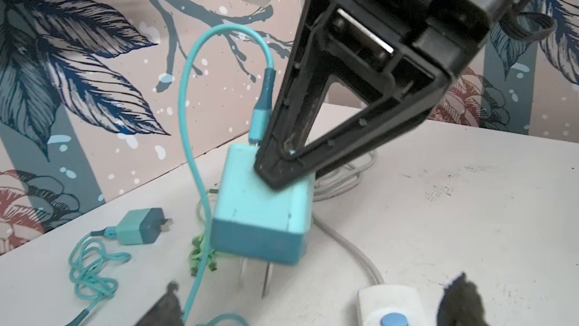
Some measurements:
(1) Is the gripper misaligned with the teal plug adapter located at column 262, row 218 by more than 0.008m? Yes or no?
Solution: yes
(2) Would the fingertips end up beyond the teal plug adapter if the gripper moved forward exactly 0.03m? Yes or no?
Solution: no
